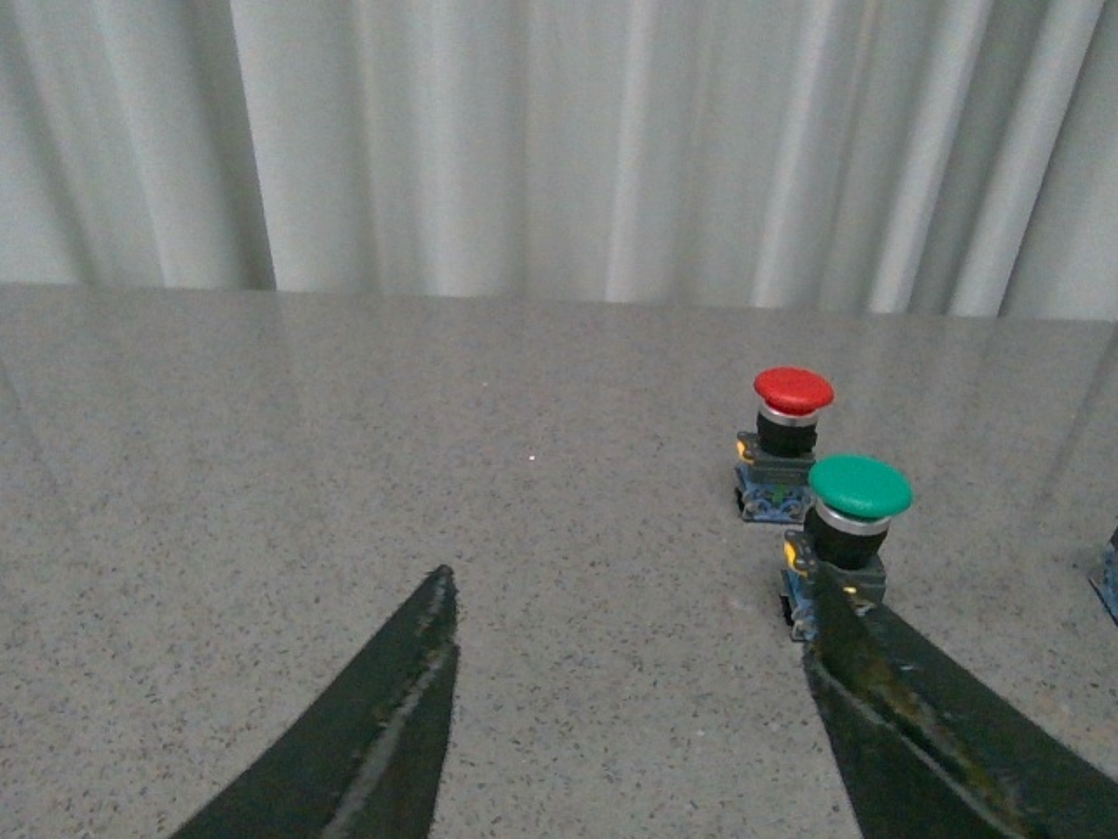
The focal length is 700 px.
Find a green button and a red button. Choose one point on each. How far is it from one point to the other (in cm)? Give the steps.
Green button: at (856, 485), depth ≈ 26.1 cm
Red button: at (793, 392), depth ≈ 33.6 cm
Offset across the image ≈ 3.9 cm
Depth offset = 33.6 - 26.1 = 7.5 cm
Total distance = sqrt(offset across the image^2 + depth offset^2) = sqrt(3.9^2 + 7.5^2) = 8.5 cm
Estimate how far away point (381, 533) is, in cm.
35.4
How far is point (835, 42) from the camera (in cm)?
56.6
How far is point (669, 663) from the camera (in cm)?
28.3
